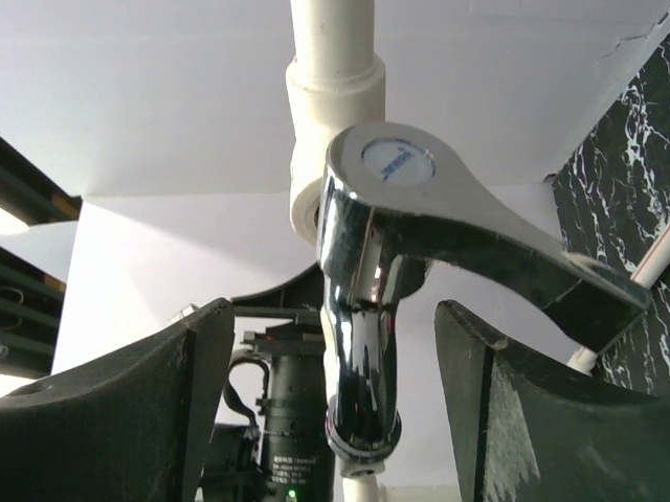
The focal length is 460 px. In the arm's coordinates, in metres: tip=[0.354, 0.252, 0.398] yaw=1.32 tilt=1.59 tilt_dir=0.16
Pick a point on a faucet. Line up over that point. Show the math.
Faucet: pixel (409, 213)
Where the gripper would land: right of the picture
Error right in the picture ≈ -0.073 m
Error up in the picture ≈ -0.003 m
Picture right, in the arm's axes = (cos(yaw), sin(yaw)) = (cos(1.32), sin(1.32)) = (0.248, 0.969)
Picture up, in the arm's axes = (-sin(yaw), cos(yaw)) = (-0.969, 0.248)
Move = error right × picture right + error up × picture up = -0.073 × (0.248, 0.969) + (-0.003) × (-0.969, 0.248) = (-0.015, -0.071) m
Goal = tip + move = (0.354, 0.252) + (-0.015, -0.071) = (0.339, 0.181) m
Length of the move = √((-0.015)² + (-0.071)²) = 0.073 m
Lined up before moving (within 0.02 m)? 0.073 ≥ 0.02, so no
